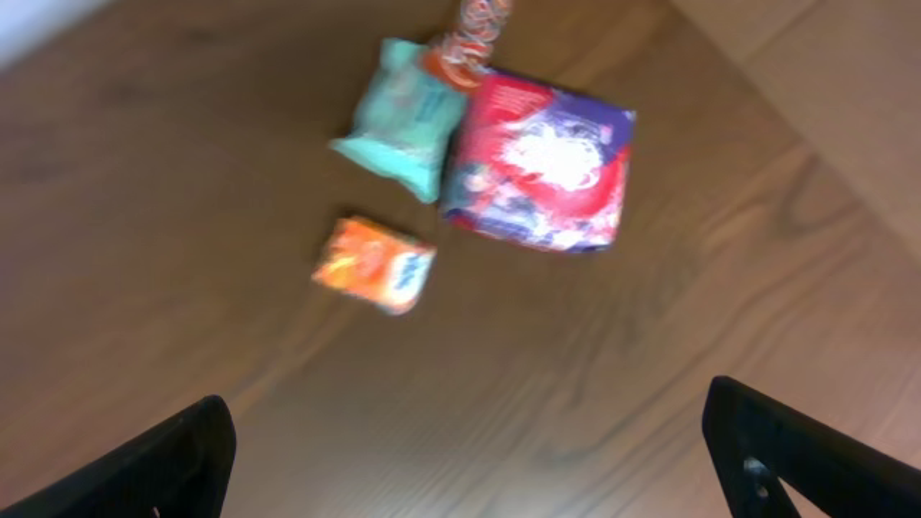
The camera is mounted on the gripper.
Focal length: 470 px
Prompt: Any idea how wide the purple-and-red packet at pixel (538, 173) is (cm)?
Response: 13

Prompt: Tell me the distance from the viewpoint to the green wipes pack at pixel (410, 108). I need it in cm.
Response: 38

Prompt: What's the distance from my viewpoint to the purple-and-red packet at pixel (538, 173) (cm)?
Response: 36

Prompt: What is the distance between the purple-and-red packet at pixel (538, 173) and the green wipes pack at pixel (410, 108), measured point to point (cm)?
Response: 12

